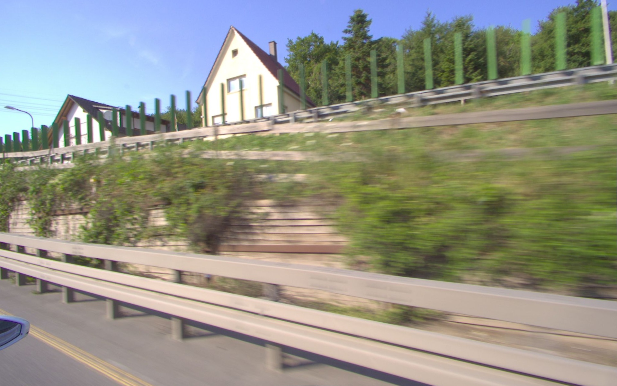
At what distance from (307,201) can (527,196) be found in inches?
104

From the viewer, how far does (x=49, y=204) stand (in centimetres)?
803

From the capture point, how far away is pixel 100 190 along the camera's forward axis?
7169 millimetres

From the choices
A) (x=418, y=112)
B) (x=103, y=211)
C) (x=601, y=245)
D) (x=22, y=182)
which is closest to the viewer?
(x=601, y=245)

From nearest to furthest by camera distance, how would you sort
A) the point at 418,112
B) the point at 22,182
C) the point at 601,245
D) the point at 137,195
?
1. the point at 601,245
2. the point at 418,112
3. the point at 137,195
4. the point at 22,182

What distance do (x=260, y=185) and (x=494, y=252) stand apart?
328 centimetres

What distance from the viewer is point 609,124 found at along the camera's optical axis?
5.15m

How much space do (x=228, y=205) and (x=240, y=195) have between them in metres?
0.37

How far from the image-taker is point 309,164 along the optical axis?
5060 mm

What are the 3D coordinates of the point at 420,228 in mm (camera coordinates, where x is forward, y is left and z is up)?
(3699, -1312, -331)

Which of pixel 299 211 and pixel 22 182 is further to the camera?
pixel 22 182

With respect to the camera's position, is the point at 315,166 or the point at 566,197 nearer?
the point at 566,197

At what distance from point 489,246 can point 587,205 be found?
3.07ft

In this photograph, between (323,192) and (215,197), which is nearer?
(323,192)

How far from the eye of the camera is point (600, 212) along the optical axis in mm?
2828

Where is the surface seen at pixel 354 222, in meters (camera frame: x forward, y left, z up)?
(4.09, -0.59, -0.30)

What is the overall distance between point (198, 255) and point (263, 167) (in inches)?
79.1

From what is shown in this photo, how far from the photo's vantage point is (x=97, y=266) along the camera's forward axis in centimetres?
678

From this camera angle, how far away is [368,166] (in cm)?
452

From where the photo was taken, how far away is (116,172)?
717cm

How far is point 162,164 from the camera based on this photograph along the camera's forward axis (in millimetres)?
6440

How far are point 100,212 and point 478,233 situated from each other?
760 centimetres

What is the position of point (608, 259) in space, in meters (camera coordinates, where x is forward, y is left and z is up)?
(2.93, -2.78, -0.54)
